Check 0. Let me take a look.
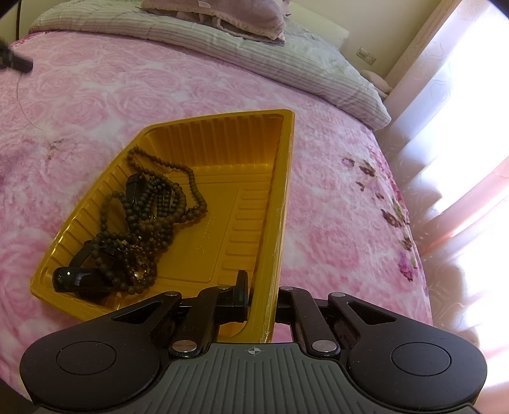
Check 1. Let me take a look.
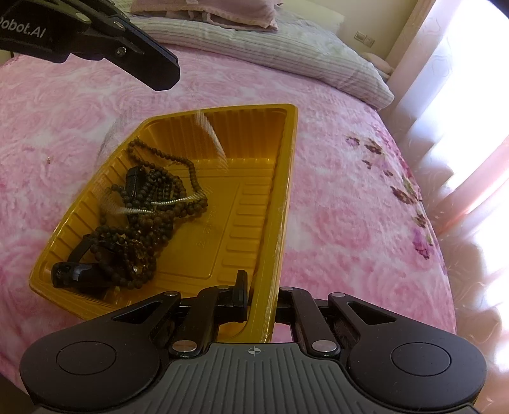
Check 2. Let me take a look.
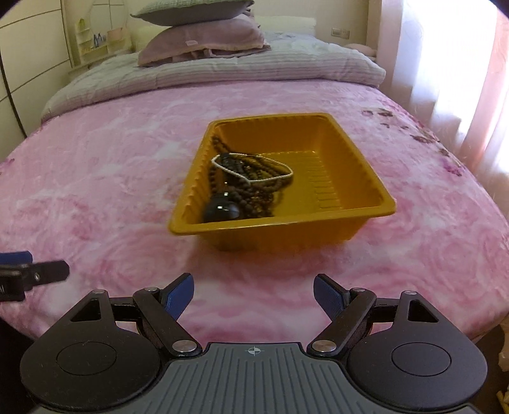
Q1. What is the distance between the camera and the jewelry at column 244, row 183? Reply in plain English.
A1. Roughly 28.7 cm from the viewpoint.

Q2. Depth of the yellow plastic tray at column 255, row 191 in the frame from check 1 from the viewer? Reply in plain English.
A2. Maybe 23.6 cm.

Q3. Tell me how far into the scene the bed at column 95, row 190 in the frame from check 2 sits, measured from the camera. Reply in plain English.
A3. Somewhere near 34.6 cm.

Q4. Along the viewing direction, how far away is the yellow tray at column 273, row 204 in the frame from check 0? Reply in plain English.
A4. Approximately 13.6 cm.

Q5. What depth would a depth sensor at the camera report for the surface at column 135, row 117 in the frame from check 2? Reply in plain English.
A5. Maybe 56.4 cm.

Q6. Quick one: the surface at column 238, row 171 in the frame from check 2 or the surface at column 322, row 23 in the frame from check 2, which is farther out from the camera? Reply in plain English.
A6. The surface at column 322, row 23 in the frame from check 2 is the more distant one.

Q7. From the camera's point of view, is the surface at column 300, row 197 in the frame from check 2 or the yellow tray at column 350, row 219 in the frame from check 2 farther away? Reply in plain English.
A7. That's the surface at column 300, row 197 in the frame from check 2.

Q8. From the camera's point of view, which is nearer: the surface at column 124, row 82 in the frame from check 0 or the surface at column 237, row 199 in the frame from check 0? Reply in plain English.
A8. Pretty sure it's the surface at column 237, row 199 in the frame from check 0.

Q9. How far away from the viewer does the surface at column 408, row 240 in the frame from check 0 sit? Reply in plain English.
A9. I'd say 43.5 cm.

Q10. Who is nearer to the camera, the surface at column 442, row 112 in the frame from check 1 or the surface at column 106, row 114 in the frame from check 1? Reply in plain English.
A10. The surface at column 106, row 114 in the frame from check 1 is the nearer one.

